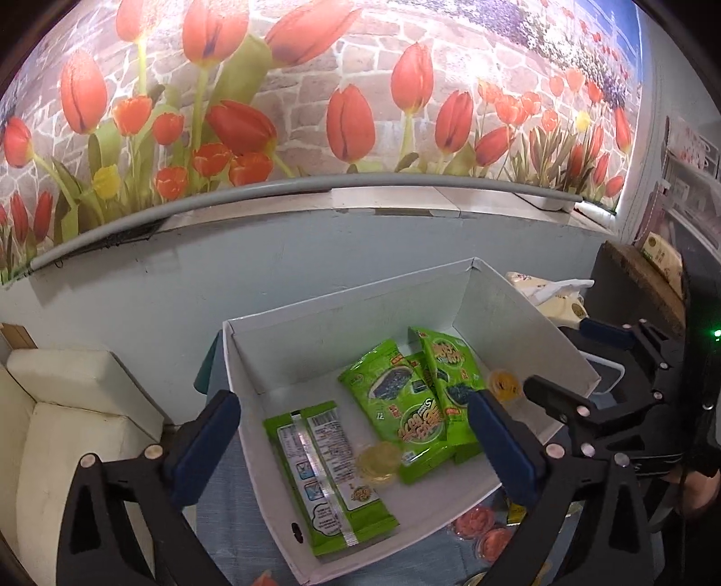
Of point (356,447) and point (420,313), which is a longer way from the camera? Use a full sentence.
Of point (356,447) and point (420,313), the more distant from the viewpoint is point (420,313).
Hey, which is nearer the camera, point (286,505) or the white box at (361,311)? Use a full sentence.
In the depth comparison of point (286,505) and the white box at (361,311), the closer one is point (286,505).
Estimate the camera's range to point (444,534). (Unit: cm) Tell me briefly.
Looking through the camera, point (444,534) is about 18.8 cm away.
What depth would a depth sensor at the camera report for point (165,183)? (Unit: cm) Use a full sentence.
From the viewpoint of this photo, point (165,183) is 25.9 cm away.
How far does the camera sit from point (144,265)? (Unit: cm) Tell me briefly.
The range from the camera to point (144,265) is 36.2 cm.
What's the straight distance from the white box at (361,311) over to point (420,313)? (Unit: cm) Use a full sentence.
Taking depth into account, the white box at (361,311) and point (420,313) are 8.6 cm apart.
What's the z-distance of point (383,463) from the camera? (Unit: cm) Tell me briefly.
The picture puts point (383,463) at a depth of 22.9 cm.
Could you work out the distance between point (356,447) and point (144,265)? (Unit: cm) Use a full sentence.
The direct distance between point (356,447) and point (144,265) works out to 42.9 cm.
